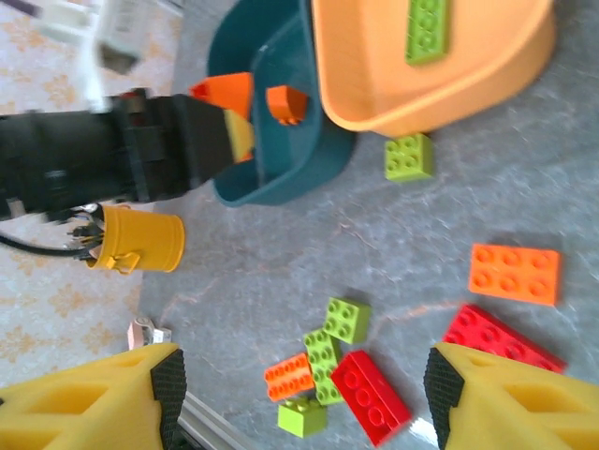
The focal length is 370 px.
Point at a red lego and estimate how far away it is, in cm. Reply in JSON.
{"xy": [381, 412], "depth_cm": 27.1}
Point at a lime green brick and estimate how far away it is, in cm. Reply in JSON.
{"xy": [346, 323], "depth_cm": 30.7}
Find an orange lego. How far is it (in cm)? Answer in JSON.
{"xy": [518, 274], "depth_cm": 22.2}
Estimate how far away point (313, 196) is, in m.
0.383
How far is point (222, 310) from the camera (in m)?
0.469
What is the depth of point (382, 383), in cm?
28.4
